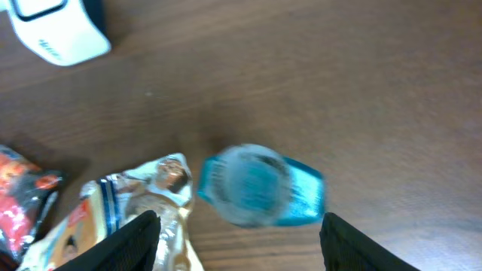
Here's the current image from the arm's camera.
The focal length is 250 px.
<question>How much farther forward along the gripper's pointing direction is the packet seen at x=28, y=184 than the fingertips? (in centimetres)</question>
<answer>15.7 centimeters</answer>
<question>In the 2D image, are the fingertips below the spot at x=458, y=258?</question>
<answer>no</answer>
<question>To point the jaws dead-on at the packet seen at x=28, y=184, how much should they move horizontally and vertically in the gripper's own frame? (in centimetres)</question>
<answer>24.3 centimeters to the left and 9.6 centimeters down</answer>
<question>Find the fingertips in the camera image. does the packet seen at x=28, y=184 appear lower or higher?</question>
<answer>higher</answer>
